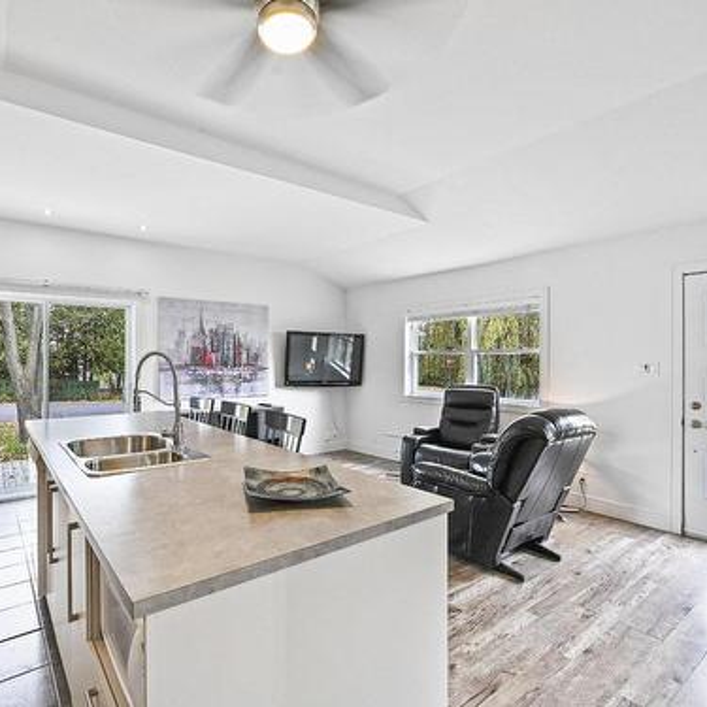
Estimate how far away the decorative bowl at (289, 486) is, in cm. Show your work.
Endpoints: (244, 491), (348, 489)
Actual size ~ 31.7 cm
Apparent size = sqrt((348 - 244)**2 + (491 - 489)**2) = 104 px
Focal length ~ 460 px
Distance from the camera = focal length * actual size / apparent size = 460 * 31.7 / 104 = 140.2 cm
